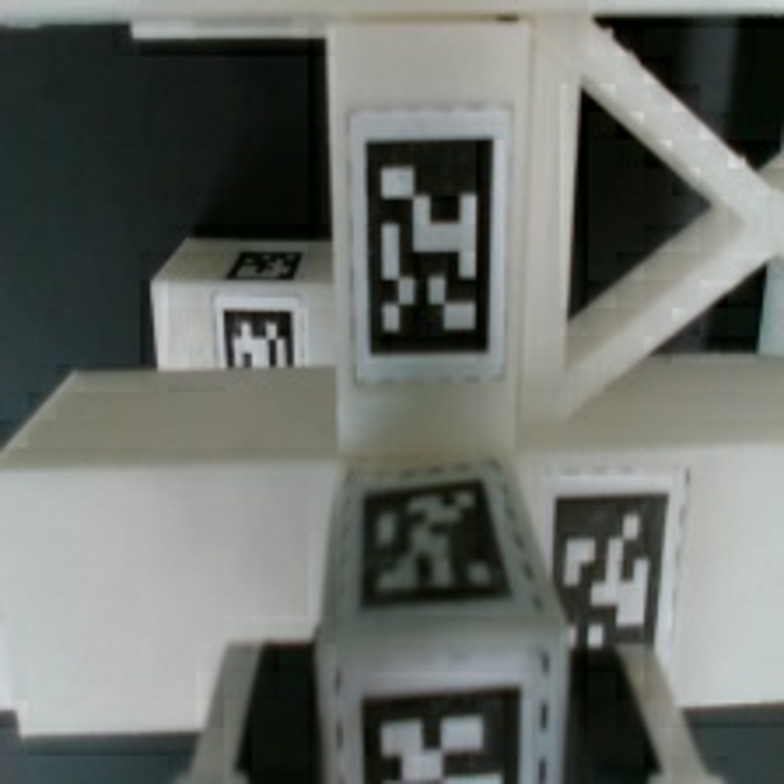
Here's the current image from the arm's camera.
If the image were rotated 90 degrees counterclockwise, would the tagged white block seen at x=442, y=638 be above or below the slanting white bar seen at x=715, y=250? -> Below.
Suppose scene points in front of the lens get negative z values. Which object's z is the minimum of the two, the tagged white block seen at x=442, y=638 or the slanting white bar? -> The slanting white bar.
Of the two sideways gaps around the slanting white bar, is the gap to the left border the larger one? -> Yes.
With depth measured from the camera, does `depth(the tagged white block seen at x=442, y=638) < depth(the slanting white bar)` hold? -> Yes.
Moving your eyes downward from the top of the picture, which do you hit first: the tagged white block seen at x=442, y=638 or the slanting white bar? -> The slanting white bar.
